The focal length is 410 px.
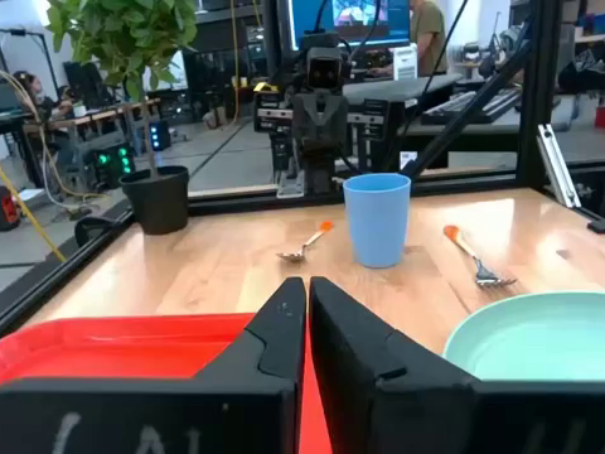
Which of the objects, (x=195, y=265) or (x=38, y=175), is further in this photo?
(x=38, y=175)

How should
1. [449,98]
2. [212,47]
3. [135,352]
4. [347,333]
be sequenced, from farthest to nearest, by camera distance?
[212,47], [449,98], [135,352], [347,333]

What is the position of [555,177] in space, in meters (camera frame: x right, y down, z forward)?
(0.387, -0.076, 0.660)

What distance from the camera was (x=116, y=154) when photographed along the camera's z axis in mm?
4988

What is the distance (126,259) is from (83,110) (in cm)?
466.1

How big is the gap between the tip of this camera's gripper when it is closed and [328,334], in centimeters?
2.8

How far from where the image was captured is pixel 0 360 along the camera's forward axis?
367 mm

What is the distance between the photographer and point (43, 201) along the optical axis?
422.5 centimetres

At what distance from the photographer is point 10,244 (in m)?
3.19

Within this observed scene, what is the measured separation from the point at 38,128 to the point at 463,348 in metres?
4.81

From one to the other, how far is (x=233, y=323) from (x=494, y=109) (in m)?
0.78

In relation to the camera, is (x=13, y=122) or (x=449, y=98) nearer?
(x=449, y=98)

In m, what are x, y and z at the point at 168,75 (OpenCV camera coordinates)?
(-0.227, -0.256, 0.670)

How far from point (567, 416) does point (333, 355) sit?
4.7 cm

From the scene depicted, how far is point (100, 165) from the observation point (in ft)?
15.51

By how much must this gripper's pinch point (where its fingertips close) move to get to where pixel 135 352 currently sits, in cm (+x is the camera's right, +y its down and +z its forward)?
(-16.5, 10.3, 27.6)

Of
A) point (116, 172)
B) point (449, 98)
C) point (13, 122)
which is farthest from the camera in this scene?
point (116, 172)

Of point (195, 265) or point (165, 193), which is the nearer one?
point (195, 265)

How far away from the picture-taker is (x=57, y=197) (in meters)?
4.36

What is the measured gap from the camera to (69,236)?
10.619 ft

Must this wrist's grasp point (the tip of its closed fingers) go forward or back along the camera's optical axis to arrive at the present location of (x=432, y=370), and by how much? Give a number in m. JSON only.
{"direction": "back", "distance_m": 0.048}

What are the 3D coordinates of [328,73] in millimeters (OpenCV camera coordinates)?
(34, -214, 576)

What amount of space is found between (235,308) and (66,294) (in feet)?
0.81

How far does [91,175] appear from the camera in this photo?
183.73 inches

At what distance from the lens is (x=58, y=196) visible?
4.36m

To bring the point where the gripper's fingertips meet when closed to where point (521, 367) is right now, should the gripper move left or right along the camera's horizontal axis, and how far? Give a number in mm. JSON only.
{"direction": "right", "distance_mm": 166}
